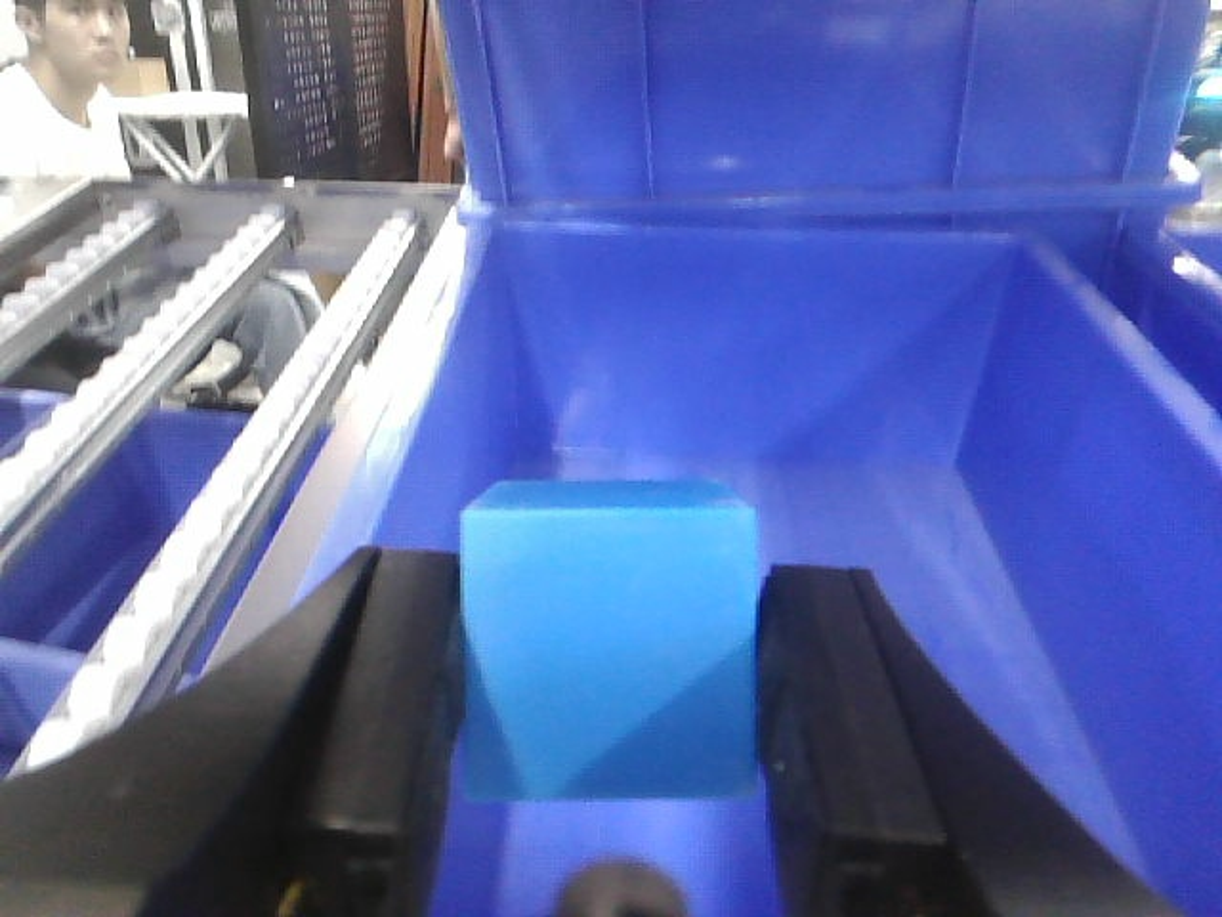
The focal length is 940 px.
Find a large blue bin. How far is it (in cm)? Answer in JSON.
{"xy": [1070, 480], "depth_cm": 48.8}
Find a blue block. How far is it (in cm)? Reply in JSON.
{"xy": [608, 640], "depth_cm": 11.0}
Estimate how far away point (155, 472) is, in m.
1.10
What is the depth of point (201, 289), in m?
0.92
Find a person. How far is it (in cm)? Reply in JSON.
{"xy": [69, 86], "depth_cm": 175.1}
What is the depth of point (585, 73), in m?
0.58
